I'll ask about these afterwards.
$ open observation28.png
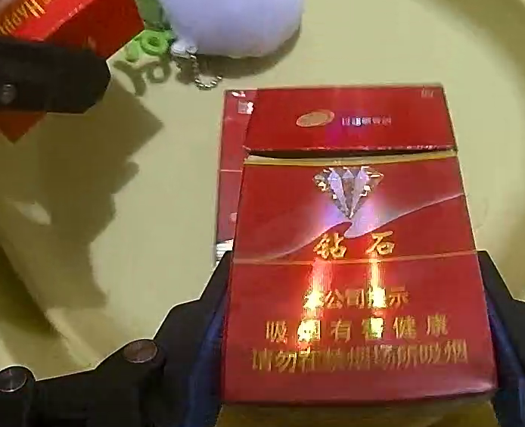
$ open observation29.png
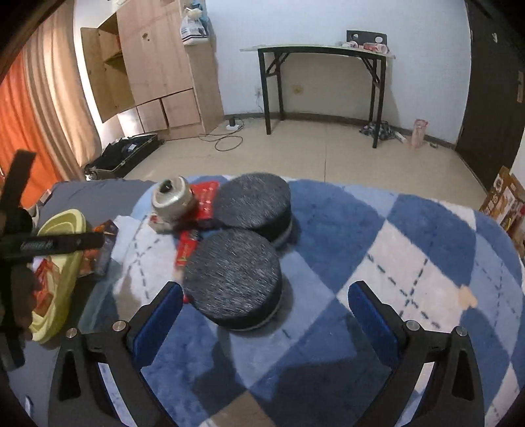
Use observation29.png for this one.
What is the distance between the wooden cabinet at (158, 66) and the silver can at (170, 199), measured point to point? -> Approximately 168.7 centimeters.
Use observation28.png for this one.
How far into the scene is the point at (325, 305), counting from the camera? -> Approximately 9.4 centimeters.
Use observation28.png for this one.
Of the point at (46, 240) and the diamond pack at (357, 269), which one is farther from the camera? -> The point at (46, 240).
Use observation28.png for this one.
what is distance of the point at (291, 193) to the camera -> Approximately 11.0 centimeters.
